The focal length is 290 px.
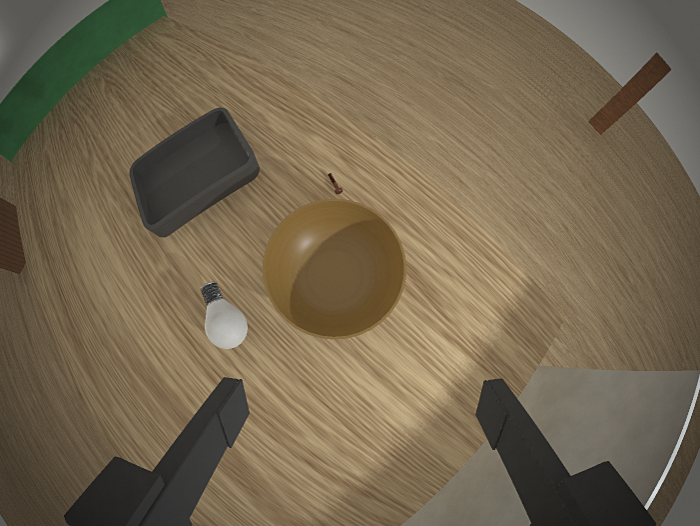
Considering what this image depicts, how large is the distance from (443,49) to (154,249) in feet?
7.664

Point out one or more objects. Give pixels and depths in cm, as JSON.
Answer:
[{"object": "bulb", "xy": [223, 319], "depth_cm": 30.7}, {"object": "tray", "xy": [192, 172], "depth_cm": 40.5}, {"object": "bolt", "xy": [336, 185], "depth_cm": 40.4}, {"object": "bowl", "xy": [334, 269], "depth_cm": 37.9}]

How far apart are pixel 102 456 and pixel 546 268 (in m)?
2.699

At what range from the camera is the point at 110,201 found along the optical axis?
0.389 meters

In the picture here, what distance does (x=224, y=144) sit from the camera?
42.0 cm

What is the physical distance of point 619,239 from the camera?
1.416 meters

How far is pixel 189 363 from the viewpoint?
33.9cm

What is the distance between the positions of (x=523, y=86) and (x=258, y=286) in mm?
2451

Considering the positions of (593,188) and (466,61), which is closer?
(593,188)

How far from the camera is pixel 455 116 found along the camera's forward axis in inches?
59.84

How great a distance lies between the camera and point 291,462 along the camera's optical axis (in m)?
0.316

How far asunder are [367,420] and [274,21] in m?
2.652

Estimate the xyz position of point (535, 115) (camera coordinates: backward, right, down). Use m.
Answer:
(-1.608, 1.357, -1.080)

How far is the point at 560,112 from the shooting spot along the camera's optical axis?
1.662 m

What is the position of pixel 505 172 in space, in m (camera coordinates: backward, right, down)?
(-1.443, 0.900, -0.524)

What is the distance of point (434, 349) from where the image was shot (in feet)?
1.195

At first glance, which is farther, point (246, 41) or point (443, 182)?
point (246, 41)

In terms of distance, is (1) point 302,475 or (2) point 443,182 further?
(2) point 443,182
